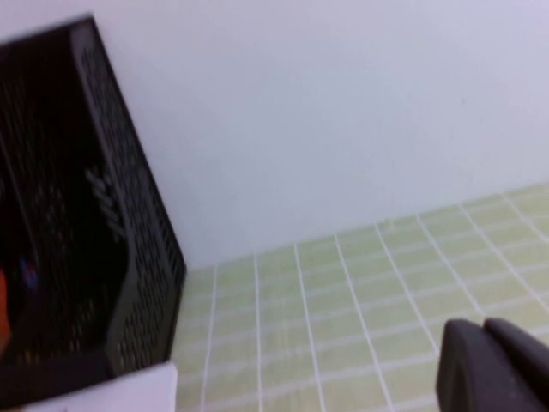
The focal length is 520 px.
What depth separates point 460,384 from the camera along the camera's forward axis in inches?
3.77

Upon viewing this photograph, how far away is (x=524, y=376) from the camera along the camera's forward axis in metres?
0.089

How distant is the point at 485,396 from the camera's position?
0.081m

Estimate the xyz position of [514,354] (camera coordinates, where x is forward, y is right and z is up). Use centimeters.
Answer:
(9.5, 4.5, -2.6)

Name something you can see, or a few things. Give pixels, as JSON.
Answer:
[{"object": "table cloth", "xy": [343, 300]}]

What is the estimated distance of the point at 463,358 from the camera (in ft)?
0.312

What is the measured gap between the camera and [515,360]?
0.093m

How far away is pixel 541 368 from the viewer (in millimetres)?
89

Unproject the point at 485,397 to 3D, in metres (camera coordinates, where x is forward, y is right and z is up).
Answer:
(0.081, 0.034, -0.029)

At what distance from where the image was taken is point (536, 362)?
0.092 m

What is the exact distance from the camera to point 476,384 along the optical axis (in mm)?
85
